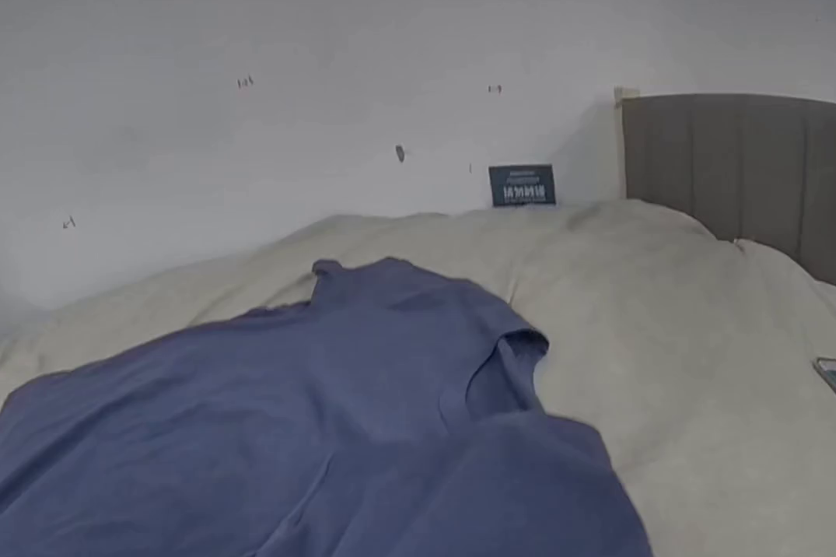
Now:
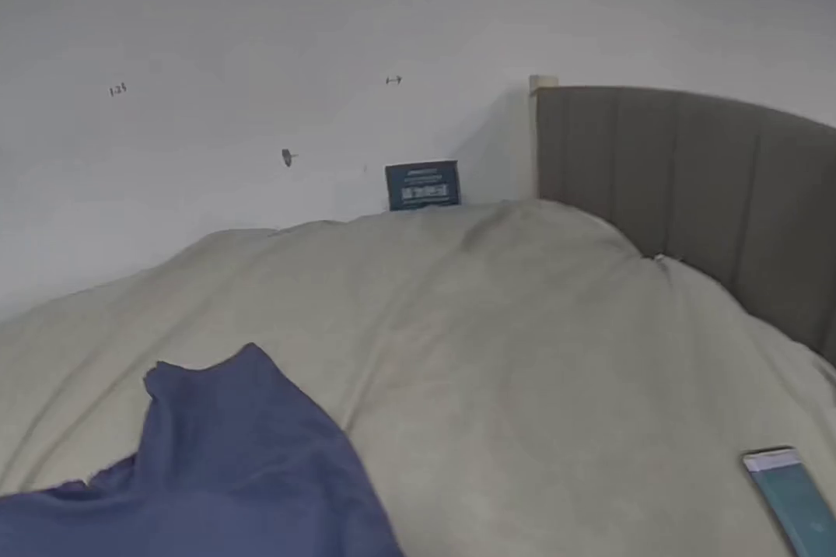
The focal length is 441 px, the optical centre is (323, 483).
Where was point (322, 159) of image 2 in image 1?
[430, 156]
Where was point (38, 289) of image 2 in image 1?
[155, 259]
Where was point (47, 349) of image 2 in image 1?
[178, 292]
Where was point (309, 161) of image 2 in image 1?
[419, 157]
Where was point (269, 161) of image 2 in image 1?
[380, 155]
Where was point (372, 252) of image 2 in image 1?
[485, 229]
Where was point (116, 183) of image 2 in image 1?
[239, 165]
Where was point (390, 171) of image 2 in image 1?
[492, 171]
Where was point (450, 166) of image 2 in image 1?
[546, 170]
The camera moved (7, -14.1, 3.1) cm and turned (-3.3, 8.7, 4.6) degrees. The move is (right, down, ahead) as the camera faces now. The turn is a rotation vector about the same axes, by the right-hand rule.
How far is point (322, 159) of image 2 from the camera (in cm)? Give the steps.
In image 1: (430, 156)
Lens distortion: too large to triangulate
Depth ≈ 84.5 cm
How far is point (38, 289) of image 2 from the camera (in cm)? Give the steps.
In image 1: (155, 259)
Lens distortion: too large to triangulate
Depth ≈ 97.2 cm
